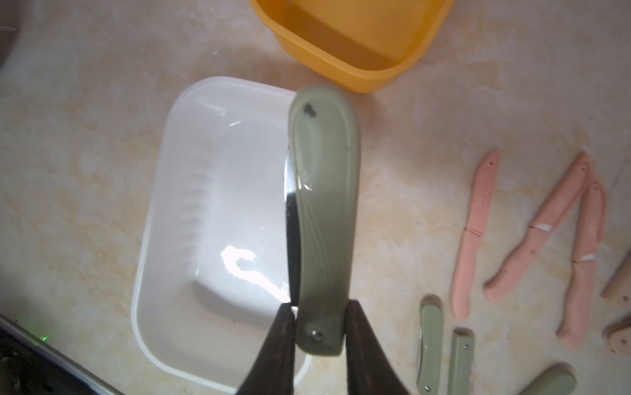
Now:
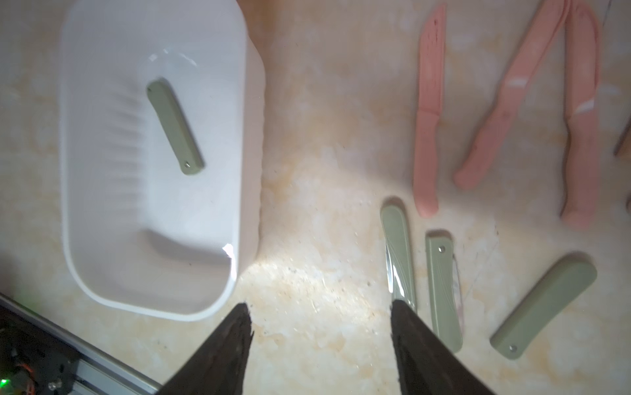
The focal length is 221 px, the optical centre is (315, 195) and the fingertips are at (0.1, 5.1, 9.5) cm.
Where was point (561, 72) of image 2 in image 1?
[575, 226]
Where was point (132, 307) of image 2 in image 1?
[184, 374]
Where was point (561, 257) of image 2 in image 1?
[552, 365]
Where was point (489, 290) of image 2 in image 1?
[495, 383]
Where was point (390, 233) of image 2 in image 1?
[427, 327]
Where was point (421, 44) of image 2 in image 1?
[476, 177]
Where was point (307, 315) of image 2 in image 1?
[339, 383]
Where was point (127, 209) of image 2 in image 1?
[182, 262]
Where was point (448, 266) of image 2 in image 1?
[468, 361]
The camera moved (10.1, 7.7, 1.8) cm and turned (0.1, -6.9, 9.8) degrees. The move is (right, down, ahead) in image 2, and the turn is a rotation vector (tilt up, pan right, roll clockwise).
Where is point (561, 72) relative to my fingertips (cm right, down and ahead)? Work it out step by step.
In image 1: (575, 226)
Lens distortion: small, but non-square pixels can throw off triangulation
Depth by eye ≈ 18.4 cm
Right of the camera ≈ 20.5 cm
Down from the camera ≈ -9.5 cm
From the fingertips = (right, down, depth) - fingertips = (20.5, -9.5, 18.4) - (0.1, 5.1, 9.5) = (20.4, -14.6, 8.9) cm
Is that point where the fingertips would close? no
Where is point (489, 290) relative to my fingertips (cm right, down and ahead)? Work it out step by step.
In image 1: (495, 383)
Lens distortion: small
With the camera's turn undone = (495, 383) rotated by (-0.1, 6.9, -9.8) degrees = (580, 368)
Shift in x = 580 - 489 = 91 px
Pixels from centre = 580 - 315 = 265 px
Depth = (focal length · move right - pixels from centre · move ahead) / shift = (221 · 10.1 - 265 · 1.8) / 91 = (2232.1 - 477) / 91 = 1755.1 / 91 = 19.3 cm
Right of the camera ≈ 15.2 cm
Down from the camera ≈ 7.8 cm
From the fingertips = (right, down, depth) - fingertips = (15.2, 7.8, 19.3) - (0.1, 5.1, 9.5) = (15.1, 2.7, 9.8) cm
Is that point where the fingertips would close? no
